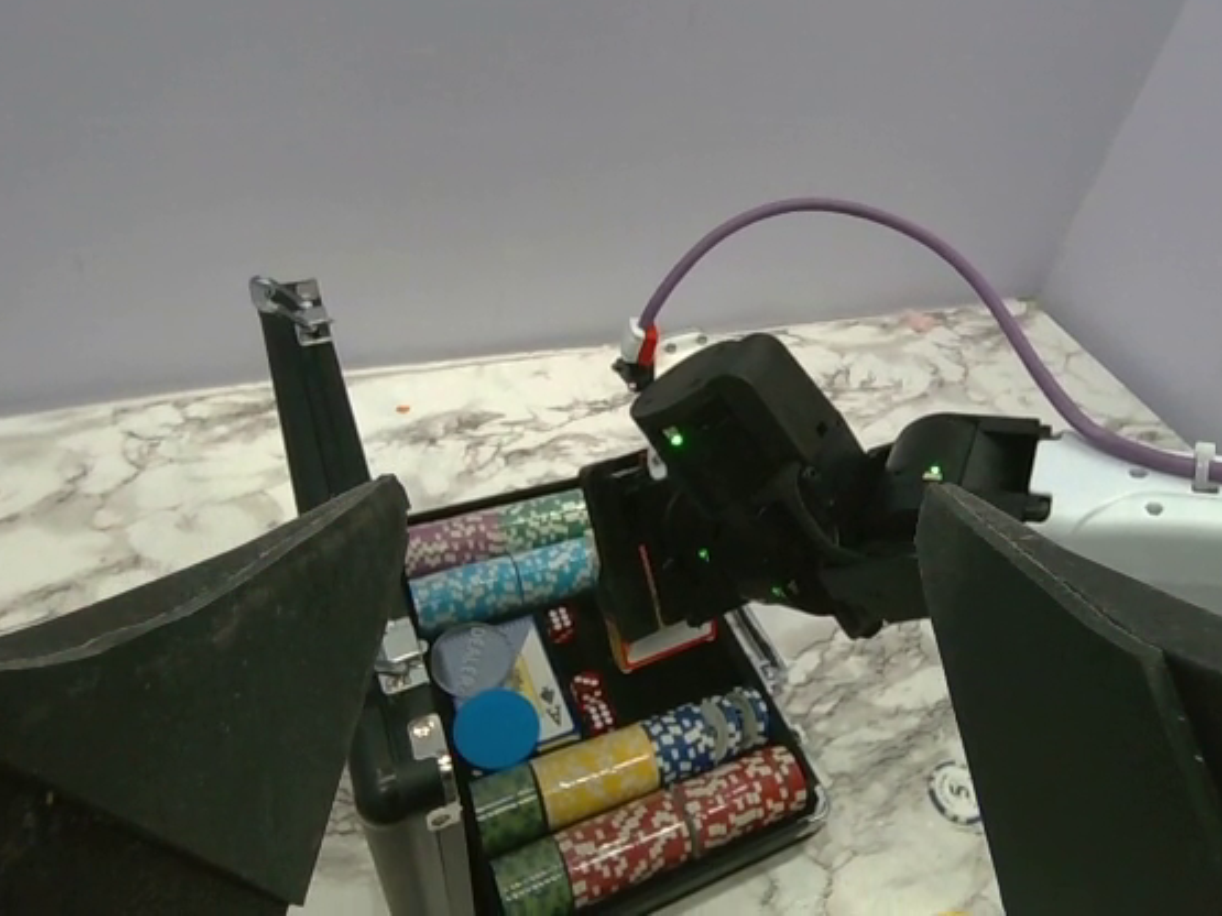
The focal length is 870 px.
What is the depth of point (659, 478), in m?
0.456
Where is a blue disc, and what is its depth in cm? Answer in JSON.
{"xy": [498, 723], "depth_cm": 50.8}
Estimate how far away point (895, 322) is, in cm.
97.3
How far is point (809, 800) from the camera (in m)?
0.499
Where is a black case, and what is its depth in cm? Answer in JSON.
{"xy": [410, 782], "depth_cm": 27.4}
